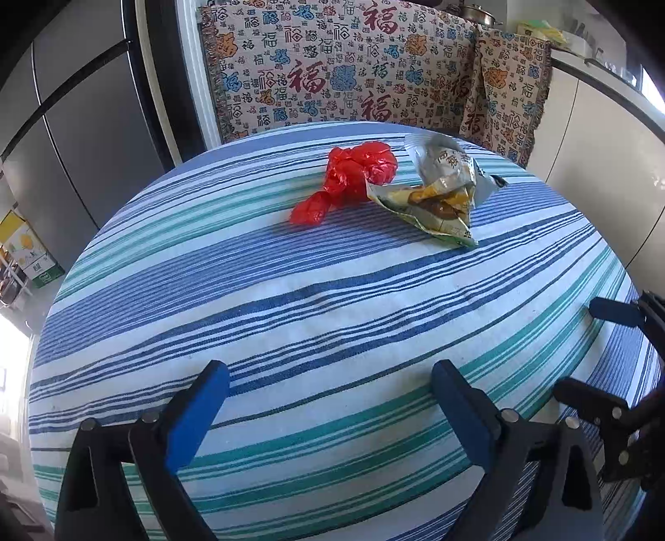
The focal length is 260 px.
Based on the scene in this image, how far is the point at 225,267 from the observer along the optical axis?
15.3 cm

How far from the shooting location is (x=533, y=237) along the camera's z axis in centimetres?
17.2

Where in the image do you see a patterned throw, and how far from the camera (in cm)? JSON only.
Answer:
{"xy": [345, 71], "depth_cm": 60.1}

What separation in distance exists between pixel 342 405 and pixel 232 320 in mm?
72

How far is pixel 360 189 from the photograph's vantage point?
0.178 meters

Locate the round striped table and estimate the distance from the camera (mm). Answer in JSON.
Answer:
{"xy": [316, 300], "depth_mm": 137}

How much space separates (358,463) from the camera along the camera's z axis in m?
0.088

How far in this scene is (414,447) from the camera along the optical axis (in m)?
0.091

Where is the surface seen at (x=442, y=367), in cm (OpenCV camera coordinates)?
(5.1, 3.6, 10.0)

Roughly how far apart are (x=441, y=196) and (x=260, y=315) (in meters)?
0.128

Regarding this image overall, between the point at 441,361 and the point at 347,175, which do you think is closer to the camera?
the point at 441,361

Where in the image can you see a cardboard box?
[31, 258]

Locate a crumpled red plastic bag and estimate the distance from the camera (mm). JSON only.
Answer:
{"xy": [348, 179], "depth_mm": 175}

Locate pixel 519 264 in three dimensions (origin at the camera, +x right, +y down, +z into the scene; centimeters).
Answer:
(14.6, -1.5, 15.2)

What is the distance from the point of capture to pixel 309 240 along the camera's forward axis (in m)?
0.165

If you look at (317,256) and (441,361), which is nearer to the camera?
(441,361)

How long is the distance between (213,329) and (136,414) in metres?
0.070

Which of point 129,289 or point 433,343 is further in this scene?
point 129,289

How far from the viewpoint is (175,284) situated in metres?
0.145

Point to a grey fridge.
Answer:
[75,137]

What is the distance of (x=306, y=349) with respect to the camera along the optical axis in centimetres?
12.1

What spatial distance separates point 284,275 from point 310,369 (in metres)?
0.058
